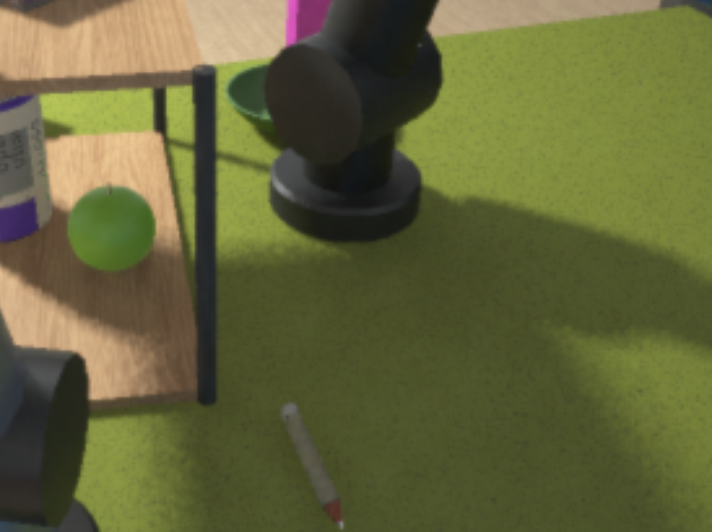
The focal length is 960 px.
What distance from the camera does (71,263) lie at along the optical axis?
762mm

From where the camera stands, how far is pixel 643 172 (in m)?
0.975

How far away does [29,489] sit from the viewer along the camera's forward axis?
0.413 m

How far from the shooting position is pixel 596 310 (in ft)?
2.593

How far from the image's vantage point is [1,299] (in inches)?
28.22

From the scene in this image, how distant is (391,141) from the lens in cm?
83.0

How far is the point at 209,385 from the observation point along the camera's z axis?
650mm

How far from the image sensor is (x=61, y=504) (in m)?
0.450

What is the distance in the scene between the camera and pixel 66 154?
90.2 centimetres
